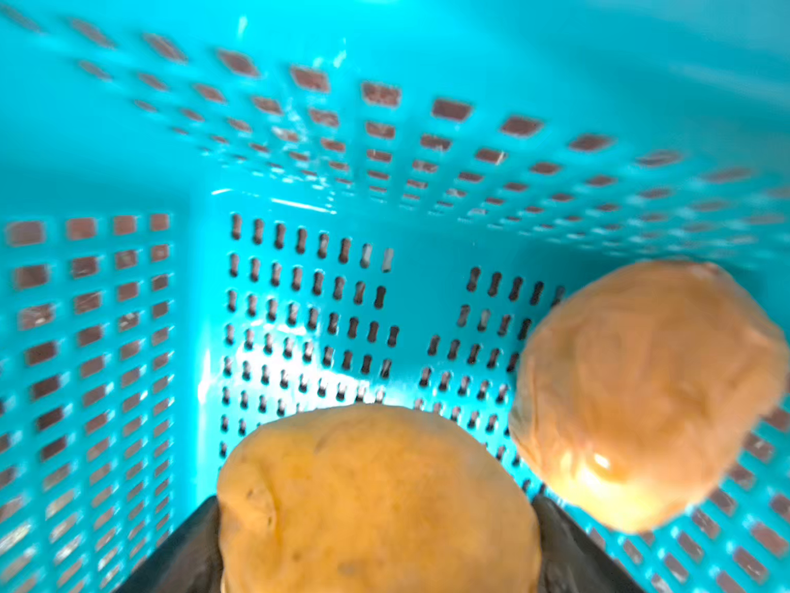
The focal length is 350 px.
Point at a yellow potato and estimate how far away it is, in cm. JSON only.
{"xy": [378, 522], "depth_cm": 7.3}
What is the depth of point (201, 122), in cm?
8.1
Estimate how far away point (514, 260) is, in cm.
13.9
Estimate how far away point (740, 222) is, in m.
0.070
